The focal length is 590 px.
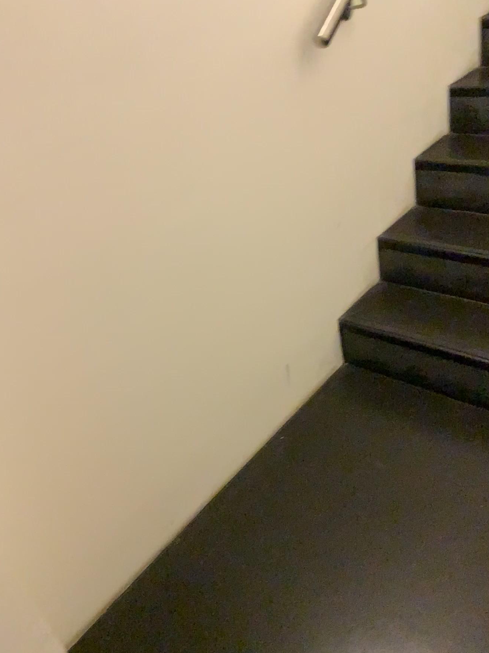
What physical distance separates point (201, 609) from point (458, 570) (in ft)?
1.94

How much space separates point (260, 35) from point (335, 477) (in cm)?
114

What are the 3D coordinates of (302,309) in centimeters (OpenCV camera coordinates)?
(17, -5, 177)

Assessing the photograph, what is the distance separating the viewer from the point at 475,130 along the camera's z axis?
209cm

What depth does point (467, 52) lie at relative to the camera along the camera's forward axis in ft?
7.10

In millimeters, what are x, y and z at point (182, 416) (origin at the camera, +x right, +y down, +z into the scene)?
(-155, 222, 1485)

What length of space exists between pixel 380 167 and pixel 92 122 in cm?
110

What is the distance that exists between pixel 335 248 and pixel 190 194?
0.64 metres

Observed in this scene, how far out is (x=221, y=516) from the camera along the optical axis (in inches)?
62.9

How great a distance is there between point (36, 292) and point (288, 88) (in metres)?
0.82

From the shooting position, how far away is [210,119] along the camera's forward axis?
1309mm

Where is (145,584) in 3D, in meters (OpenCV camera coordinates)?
(-0.24, 0.63, 1.48)

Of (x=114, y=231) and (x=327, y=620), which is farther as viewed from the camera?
(x=327, y=620)

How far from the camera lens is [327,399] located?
1.90 meters

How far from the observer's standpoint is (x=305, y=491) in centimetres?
162

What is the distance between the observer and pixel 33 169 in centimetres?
103

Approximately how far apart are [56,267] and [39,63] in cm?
35

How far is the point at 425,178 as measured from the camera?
207cm

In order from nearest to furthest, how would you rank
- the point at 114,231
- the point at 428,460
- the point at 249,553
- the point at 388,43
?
1. the point at 114,231
2. the point at 249,553
3. the point at 428,460
4. the point at 388,43

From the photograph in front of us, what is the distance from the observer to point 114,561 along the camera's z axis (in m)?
1.43

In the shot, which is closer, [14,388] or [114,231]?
[14,388]

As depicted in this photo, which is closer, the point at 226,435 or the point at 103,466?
the point at 103,466

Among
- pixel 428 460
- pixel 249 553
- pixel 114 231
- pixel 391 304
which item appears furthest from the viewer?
pixel 391 304
